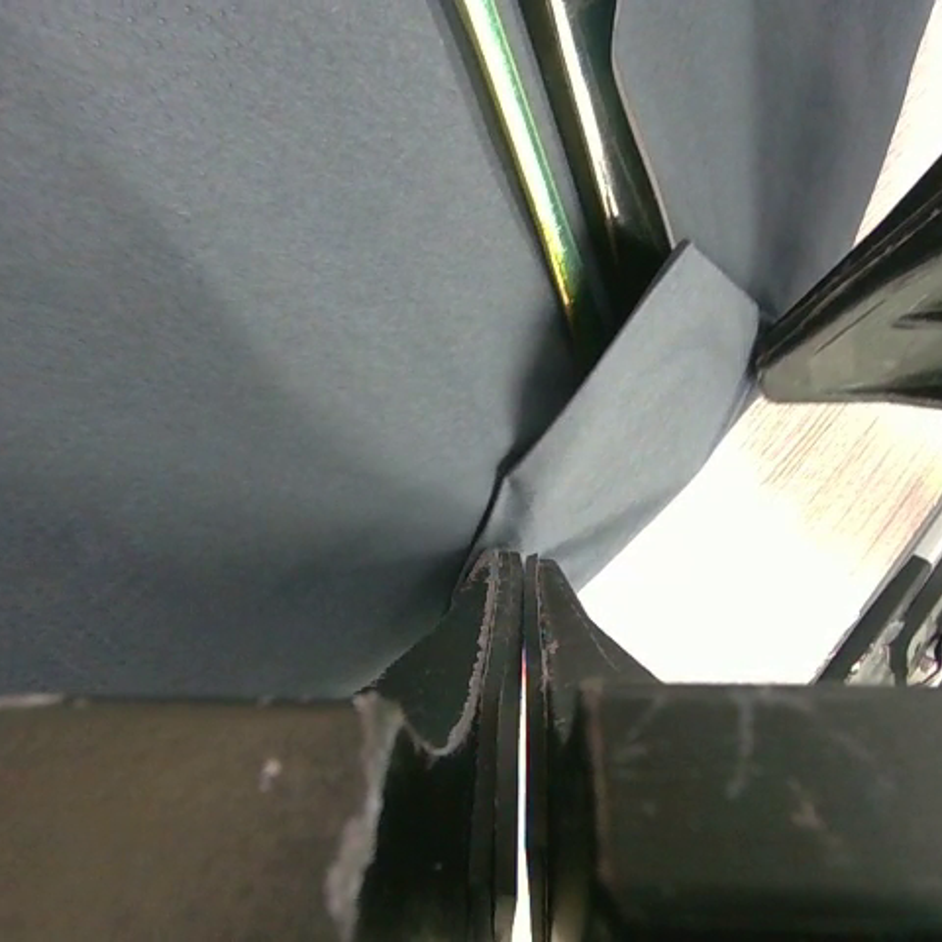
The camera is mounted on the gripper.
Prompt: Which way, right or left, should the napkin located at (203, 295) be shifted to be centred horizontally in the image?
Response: right

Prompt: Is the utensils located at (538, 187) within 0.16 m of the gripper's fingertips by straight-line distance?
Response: yes

